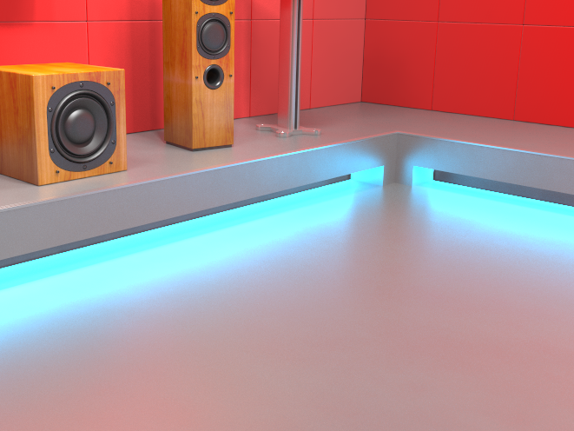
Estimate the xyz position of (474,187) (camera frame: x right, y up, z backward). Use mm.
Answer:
(897, 136, -3719)

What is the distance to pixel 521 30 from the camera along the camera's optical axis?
4.04m

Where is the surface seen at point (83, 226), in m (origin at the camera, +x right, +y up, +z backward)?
(-0.65, -0.03, -2.43)

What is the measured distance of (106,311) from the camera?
7.03 ft

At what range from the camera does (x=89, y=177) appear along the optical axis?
262cm

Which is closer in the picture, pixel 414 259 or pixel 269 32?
pixel 414 259

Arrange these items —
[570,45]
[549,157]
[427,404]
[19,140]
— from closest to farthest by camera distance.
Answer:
1. [427,404]
2. [19,140]
3. [549,157]
4. [570,45]

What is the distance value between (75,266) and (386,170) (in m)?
1.72

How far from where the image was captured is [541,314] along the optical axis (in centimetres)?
222

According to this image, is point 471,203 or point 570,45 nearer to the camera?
point 471,203

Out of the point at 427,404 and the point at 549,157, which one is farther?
the point at 549,157

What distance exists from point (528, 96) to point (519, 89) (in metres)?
0.06

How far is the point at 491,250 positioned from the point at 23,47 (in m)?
1.95

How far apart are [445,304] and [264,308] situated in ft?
1.75

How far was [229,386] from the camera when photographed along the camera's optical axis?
69.1 inches

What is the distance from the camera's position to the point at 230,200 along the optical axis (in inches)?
115

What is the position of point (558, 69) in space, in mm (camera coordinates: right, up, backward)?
(1381, 741, -3951)

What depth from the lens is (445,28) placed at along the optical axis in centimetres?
432

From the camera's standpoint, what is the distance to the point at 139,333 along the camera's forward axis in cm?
201

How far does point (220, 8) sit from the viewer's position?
3031 mm

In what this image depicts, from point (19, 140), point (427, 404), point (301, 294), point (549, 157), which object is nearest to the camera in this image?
point (427, 404)

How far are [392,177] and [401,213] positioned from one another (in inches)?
21.5

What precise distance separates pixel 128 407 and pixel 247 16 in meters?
2.67
